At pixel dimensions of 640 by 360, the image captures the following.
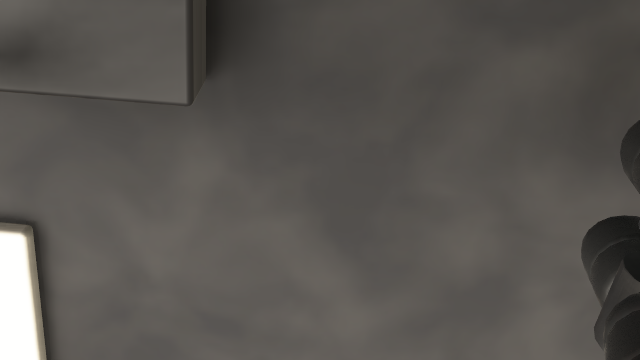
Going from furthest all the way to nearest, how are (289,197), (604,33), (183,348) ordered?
(183,348)
(289,197)
(604,33)

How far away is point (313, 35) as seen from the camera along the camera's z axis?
188mm

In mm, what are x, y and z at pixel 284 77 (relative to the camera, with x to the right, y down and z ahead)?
(-11, -33, 194)

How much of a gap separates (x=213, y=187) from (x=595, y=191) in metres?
0.136

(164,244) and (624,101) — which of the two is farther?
(164,244)

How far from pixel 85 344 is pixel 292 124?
12.8 cm

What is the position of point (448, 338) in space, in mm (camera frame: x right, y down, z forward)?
(52, 64, 243)

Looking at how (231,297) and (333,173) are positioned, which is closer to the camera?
(333,173)

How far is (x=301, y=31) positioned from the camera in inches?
7.37

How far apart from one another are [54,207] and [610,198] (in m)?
0.199

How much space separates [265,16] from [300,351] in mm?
135

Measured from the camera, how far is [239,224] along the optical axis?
218mm

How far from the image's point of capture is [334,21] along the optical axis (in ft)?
0.610

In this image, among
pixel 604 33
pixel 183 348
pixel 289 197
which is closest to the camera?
pixel 604 33

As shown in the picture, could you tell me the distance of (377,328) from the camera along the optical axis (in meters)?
0.241

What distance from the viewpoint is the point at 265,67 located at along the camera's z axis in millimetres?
192

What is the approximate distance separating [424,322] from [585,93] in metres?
0.105

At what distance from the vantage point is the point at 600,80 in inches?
7.68

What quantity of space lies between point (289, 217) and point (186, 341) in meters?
0.072

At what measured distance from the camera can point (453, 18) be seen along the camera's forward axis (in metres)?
0.186

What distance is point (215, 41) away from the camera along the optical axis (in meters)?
0.188

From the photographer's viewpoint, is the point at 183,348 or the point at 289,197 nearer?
the point at 289,197

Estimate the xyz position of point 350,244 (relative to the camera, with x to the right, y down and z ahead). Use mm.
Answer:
(11, 24, 223)
